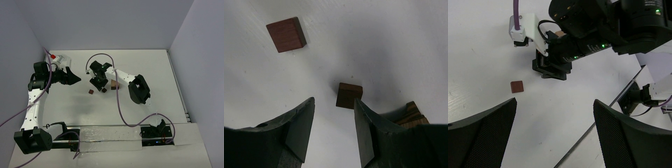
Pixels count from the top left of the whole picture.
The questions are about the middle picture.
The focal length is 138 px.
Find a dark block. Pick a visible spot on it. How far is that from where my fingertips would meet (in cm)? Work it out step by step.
Where the fingertips would meet: pixel (333, 100), depth ≈ 14.9 cm
Dark block: pixel (348, 95), depth ≈ 16.9 cm
Ahead = object depth − fingertip depth = 16.9 − 14.9 = 2.0 cm
Right of the fingertips ≈ 1.8 cm
Down from the fingertips ≈ -0.4 cm
Straight-line distance = √(ahead² + right² + down²) = √(2.0² + 1.8² + (-0.4)²) = 2.7 cm
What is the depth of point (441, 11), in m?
0.12
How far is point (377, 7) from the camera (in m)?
0.13
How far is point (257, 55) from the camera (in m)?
0.17
